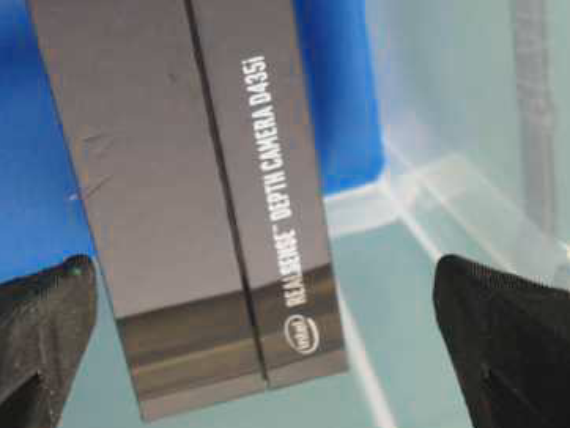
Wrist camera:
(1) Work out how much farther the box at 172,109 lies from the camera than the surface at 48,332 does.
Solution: Taking the surface at 48,332 as the reference, the box at 172,109 is farther away by 6.0 cm.
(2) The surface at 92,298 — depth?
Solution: From the lens, the surface at 92,298 is about 17.5 cm away.
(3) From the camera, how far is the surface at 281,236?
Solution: Along the camera's viewing axis, the surface at 281,236 is 22.7 cm out.
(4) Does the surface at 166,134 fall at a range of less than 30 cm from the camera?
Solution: yes
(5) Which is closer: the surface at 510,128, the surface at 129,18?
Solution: Out of the surface at 510,128 and the surface at 129,18, closest to the camera is the surface at 129,18.
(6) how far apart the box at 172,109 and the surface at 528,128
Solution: The direct distance between the box at 172,109 and the surface at 528,128 works out to 8.3 cm.
